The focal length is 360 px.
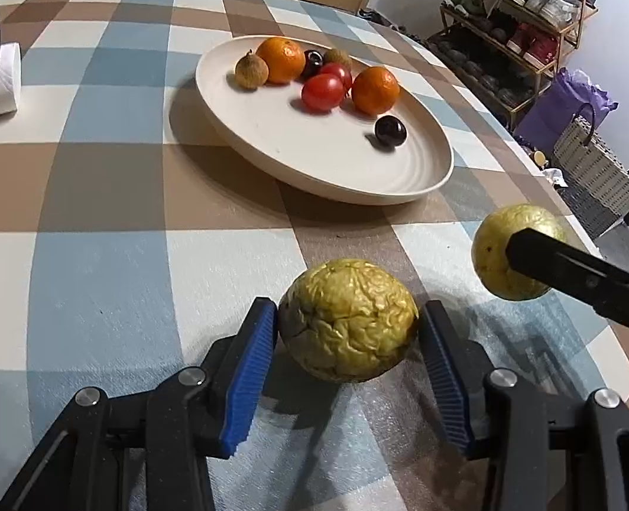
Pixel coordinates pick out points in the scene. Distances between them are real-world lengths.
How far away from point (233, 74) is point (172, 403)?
0.911 feet

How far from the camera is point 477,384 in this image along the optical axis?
7.6 centimetres

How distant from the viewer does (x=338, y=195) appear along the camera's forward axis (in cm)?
20.8

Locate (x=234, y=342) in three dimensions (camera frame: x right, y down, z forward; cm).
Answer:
(-2.3, 2.5, 9.9)

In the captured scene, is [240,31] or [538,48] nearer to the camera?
[240,31]

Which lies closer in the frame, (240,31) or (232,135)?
(232,135)

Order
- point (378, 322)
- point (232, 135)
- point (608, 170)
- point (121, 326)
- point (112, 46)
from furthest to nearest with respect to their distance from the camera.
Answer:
1. point (608, 170)
2. point (112, 46)
3. point (232, 135)
4. point (121, 326)
5. point (378, 322)

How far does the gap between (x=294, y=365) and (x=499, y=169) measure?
345 mm

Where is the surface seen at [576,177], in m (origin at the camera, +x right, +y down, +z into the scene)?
(0.893, -0.245, 0.985)

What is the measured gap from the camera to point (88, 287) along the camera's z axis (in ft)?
0.47

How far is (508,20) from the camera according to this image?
1.46 metres

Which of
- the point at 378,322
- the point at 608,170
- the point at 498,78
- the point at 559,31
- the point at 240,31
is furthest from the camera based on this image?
the point at 498,78

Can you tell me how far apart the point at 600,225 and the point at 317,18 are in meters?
1.26

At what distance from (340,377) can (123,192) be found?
0.15 metres

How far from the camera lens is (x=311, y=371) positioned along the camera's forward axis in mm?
122

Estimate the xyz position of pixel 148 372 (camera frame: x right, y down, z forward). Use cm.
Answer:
(-6.9, 5.0, 13.4)

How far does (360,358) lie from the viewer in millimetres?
112

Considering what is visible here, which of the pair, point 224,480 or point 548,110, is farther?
point 548,110

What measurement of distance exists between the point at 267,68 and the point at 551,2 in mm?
1756

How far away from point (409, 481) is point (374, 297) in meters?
0.10

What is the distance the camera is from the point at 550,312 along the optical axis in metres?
0.25

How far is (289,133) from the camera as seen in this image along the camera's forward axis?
0.26 meters

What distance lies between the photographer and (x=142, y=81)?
0.799 ft
